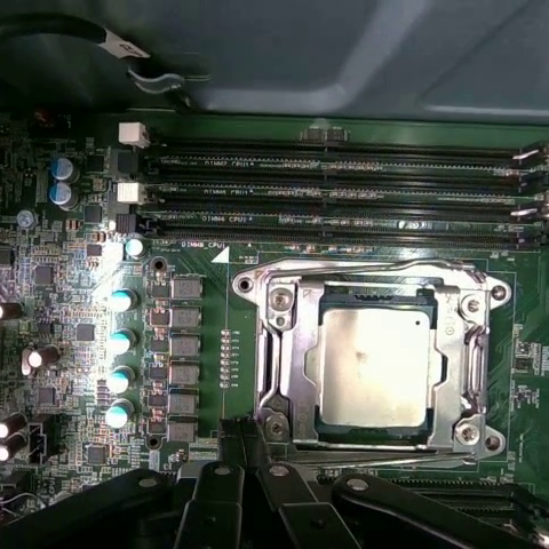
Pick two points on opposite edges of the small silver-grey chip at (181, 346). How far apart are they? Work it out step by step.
True size ≈ 1.1 cm
Endpoints: (169, 346), (199, 346)
Size in pixels = 199 - 169 = 30 px
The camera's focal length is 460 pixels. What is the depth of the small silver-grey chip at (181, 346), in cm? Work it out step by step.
Distance = focal length × true size / size in pixels = 460 × 1.1 / 30 = 16.9 cm
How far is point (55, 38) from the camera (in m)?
0.120
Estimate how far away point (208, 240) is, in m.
0.168
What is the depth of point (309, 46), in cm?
12.7
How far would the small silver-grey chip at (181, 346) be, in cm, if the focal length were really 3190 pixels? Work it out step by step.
Distance = focal length × true size / size in pixels = 3190 × 1.1 / 30 = 117.0 cm
